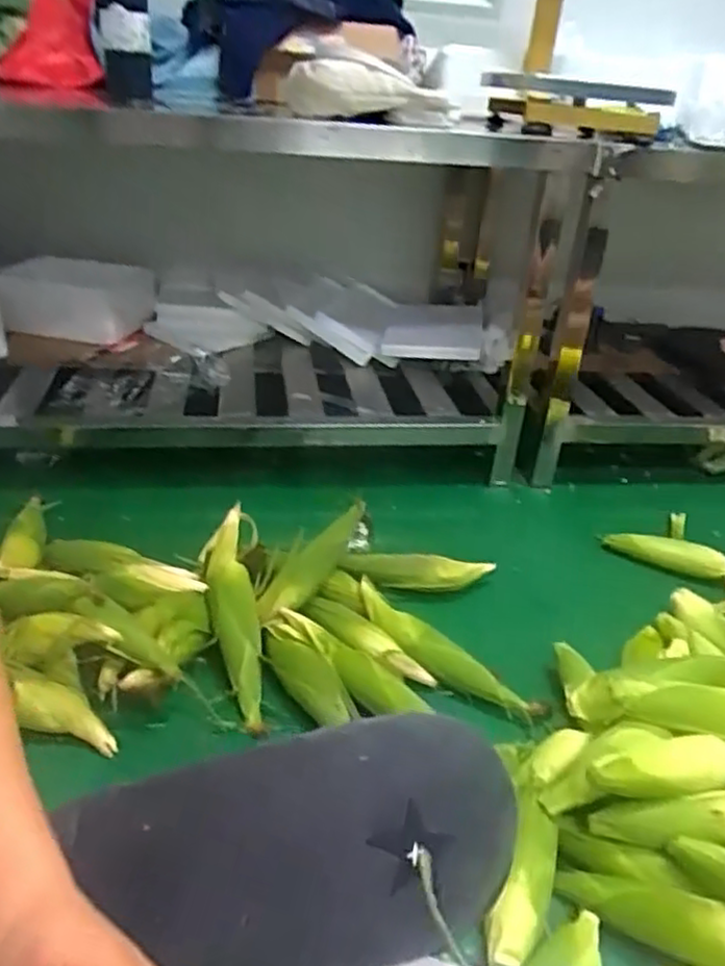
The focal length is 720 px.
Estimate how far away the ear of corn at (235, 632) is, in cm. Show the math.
Opposite edges: (226, 514), (254, 733)
Real size: about 35.1 cm
Size in the image = sqrt((254 - 226)^2 + (733 - 514)^2) = 221 px
Distance from the camera = focal length * real size / size in the image = 720 * 35.1 / 221 = 114.4 cm
